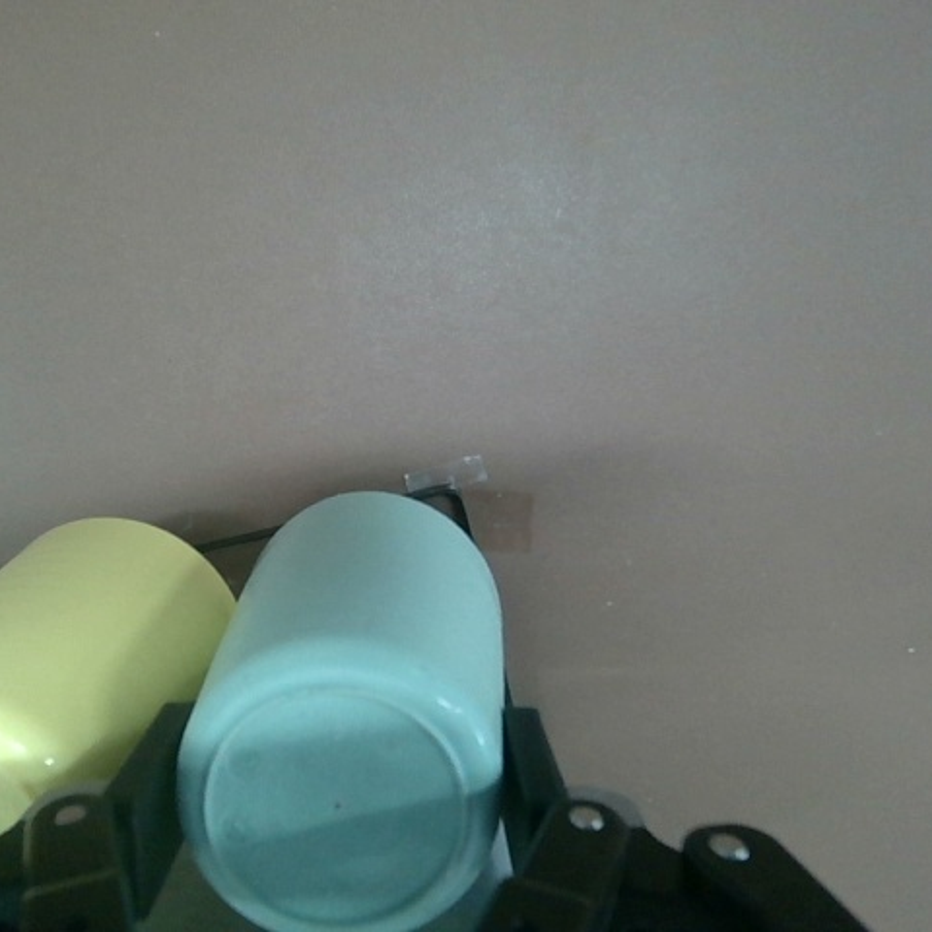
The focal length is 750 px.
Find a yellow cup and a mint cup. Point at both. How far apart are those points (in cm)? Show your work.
Yellow cup: at (33, 670), depth ≈ 14.3 cm
Mint cup: at (354, 699), depth ≈ 12.4 cm
Difference across the image ≈ 6.2 cm
Depth difference = 14.3 - 12.4 = 1.9 cm
Distance = sqrt(difference across the image^2 + depth difference^2) = sqrt(6.2^2 + 1.9^2) = 6.5 cm
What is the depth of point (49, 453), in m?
0.287
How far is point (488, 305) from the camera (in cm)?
27.7
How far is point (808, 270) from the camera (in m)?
0.274
